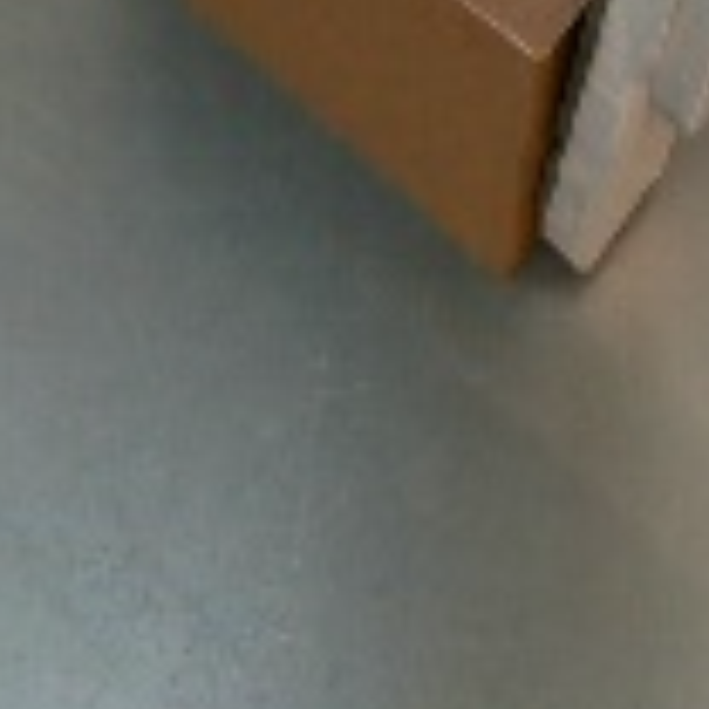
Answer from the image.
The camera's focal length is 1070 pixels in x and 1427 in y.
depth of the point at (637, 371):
13.0 cm.
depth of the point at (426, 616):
11.7 cm.
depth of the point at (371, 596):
11.7 cm.
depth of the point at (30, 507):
12.0 cm.
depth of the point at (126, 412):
12.6 cm.
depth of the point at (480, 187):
13.2 cm.
